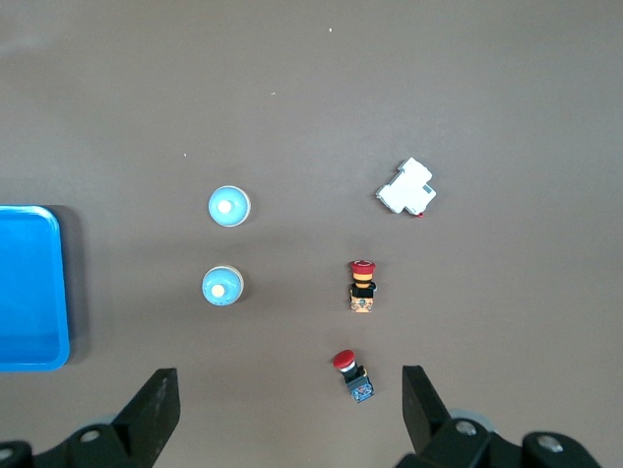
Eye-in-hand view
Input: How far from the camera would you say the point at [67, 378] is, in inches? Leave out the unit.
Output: 25
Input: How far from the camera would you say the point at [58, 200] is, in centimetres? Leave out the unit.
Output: 61
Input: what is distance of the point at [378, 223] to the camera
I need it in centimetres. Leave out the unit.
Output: 60
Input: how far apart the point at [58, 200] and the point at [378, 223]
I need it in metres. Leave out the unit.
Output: 0.51
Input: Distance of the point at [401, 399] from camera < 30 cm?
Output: No
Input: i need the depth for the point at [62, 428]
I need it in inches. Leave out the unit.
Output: 26
